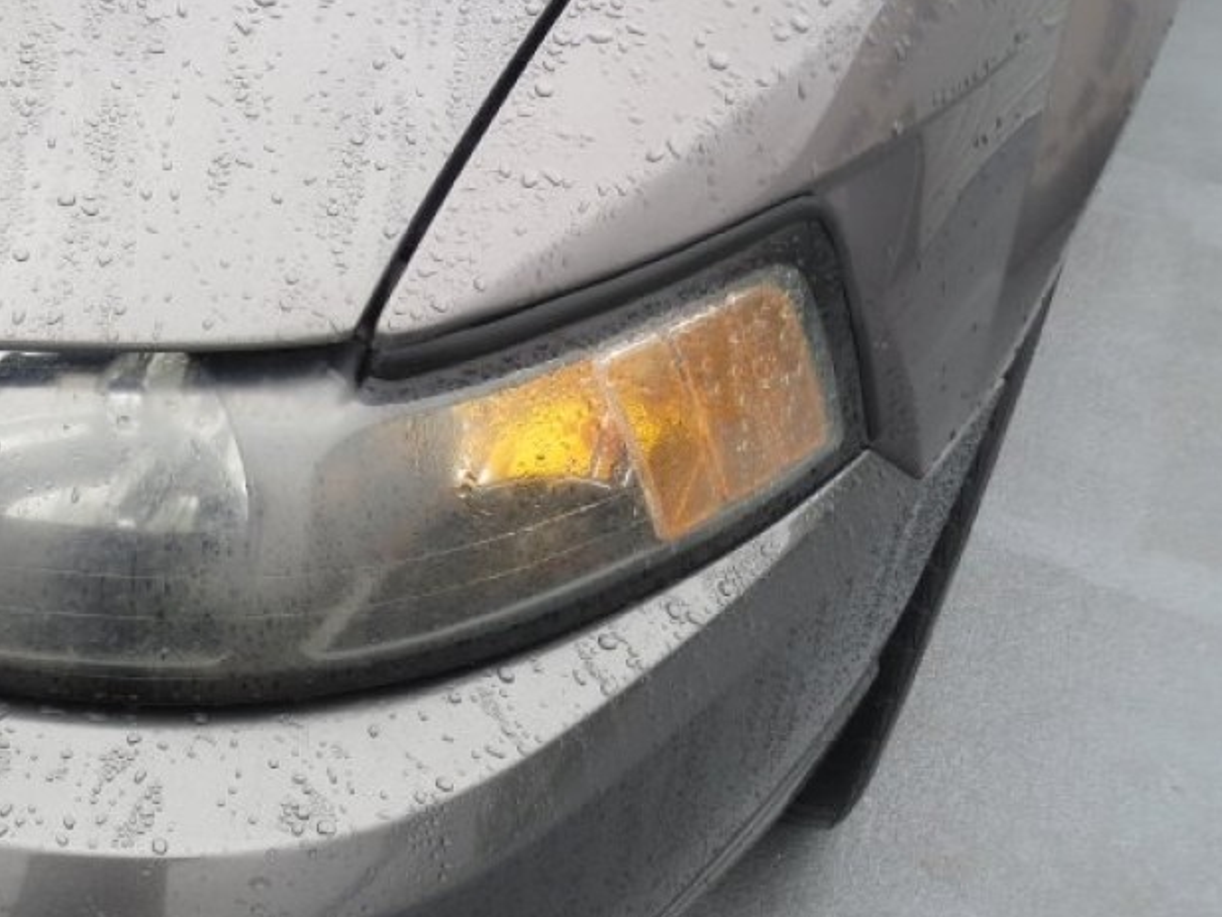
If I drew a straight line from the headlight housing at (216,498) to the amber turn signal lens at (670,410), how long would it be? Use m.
Around 0.187 m, point to point.
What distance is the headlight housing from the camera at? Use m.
Maybe 1.015 m.
